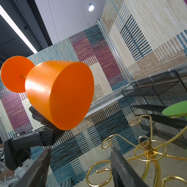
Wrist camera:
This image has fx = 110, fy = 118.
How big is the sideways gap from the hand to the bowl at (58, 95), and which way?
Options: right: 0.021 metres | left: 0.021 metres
left: 0.021 metres
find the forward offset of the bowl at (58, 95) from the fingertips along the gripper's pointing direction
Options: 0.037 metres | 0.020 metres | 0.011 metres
0.037 metres
